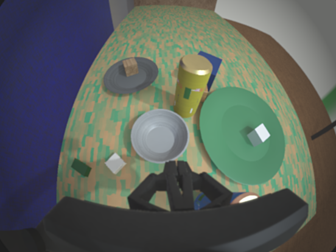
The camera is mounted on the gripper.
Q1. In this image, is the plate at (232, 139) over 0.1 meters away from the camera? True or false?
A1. true

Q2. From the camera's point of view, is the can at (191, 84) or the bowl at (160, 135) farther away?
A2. the bowl

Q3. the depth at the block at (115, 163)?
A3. approximately 0.220 meters

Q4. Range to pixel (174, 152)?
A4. approximately 0.236 meters

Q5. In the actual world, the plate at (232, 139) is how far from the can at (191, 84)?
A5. approximately 0.162 meters

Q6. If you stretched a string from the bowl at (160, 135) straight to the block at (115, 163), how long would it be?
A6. approximately 0.105 meters

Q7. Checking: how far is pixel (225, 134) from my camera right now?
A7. approximately 0.267 meters

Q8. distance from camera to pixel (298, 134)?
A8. approximately 0.280 meters

